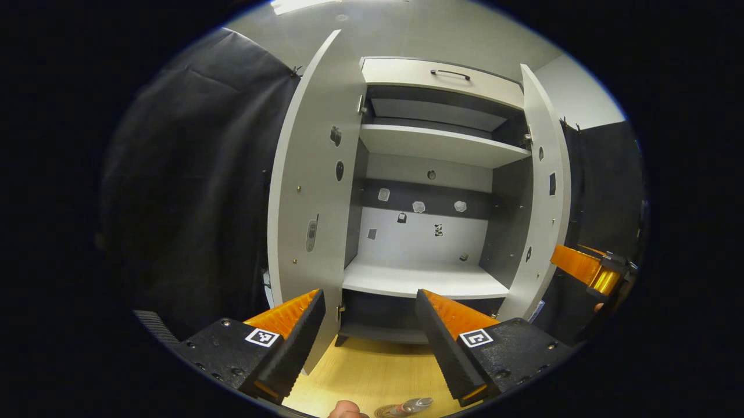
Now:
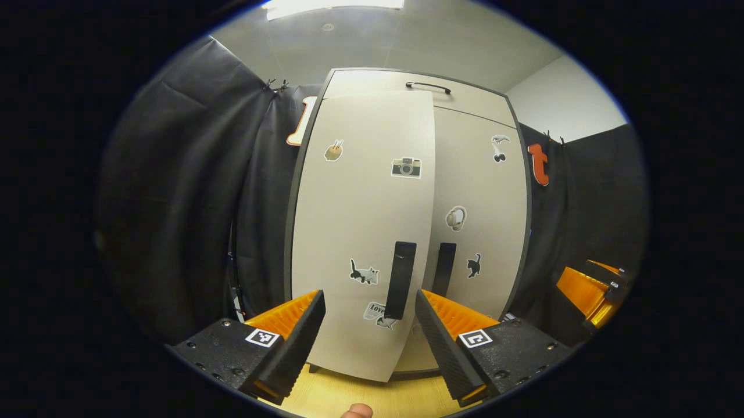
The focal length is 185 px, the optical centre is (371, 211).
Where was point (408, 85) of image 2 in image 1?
[432, 72]
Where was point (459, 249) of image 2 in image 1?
moved
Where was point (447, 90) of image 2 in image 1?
[467, 77]
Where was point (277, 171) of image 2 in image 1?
hidden
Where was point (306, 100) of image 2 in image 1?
hidden
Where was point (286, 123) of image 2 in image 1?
hidden
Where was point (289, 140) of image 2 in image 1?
hidden
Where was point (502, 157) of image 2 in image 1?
moved
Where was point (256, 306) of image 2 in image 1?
hidden
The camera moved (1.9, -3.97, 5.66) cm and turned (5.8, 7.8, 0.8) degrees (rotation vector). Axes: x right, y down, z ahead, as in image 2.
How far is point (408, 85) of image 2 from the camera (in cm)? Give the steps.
Match in image 1: (432, 72)
Lens distortion: too large to triangulate
Estimated depth ≈ 35.4 cm
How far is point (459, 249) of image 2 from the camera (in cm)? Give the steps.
Match in image 1: it moved, so can't triangulate
Estimated depth ≈ 31.9 cm
